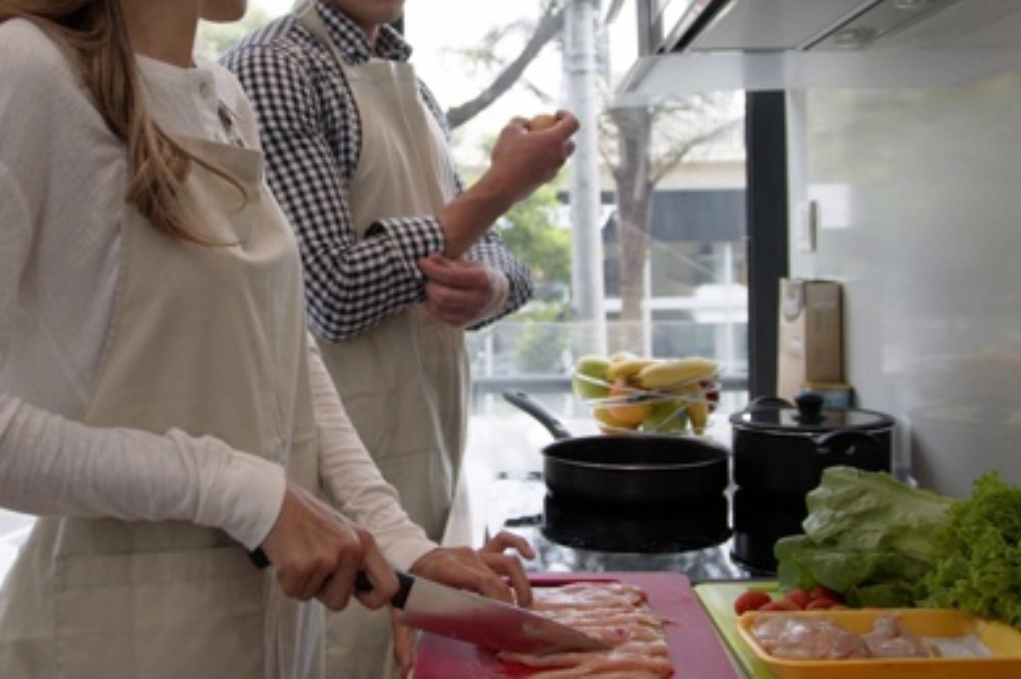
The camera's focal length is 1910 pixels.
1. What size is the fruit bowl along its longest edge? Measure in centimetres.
About 23 centimeters.
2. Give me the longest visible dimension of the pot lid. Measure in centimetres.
About 20 centimeters.
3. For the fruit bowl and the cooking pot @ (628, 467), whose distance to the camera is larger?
The fruit bowl.
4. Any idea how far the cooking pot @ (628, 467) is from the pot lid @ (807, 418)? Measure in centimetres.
About 24 centimeters.
